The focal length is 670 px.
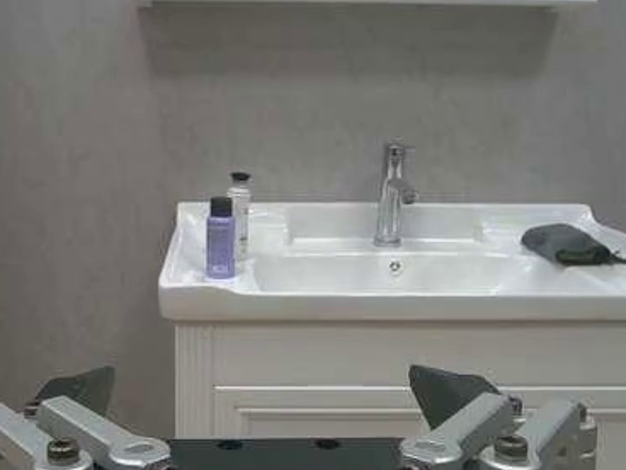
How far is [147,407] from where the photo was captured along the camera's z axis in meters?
1.362

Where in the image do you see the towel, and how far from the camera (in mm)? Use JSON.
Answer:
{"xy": [565, 246], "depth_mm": 1188}

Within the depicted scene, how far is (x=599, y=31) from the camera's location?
4.353ft

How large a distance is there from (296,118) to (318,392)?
57.3 centimetres

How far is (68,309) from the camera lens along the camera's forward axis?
1294mm

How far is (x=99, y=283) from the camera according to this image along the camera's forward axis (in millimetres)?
1292

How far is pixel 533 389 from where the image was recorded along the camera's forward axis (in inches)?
36.98

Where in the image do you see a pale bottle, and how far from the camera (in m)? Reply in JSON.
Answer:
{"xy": [240, 213], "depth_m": 1.102}

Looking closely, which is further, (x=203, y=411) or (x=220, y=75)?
(x=220, y=75)

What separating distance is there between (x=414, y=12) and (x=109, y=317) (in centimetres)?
82.9

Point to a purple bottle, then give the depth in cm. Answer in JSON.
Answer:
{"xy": [218, 239], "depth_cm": 99.9}

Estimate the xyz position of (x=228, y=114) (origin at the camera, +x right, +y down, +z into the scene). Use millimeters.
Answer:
(-161, -228, 1258)

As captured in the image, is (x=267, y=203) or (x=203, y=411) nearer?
(x=203, y=411)

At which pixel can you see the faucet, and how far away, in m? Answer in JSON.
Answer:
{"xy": [390, 189], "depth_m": 1.247}

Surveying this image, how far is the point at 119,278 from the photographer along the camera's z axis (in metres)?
1.296

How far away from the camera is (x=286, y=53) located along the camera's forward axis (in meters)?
1.249

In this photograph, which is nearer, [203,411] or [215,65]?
[203,411]

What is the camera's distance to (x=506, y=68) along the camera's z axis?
4.318 feet

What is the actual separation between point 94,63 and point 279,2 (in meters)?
0.362

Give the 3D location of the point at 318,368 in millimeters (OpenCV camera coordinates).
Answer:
(6, 176, 896)

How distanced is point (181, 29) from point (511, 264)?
736 mm
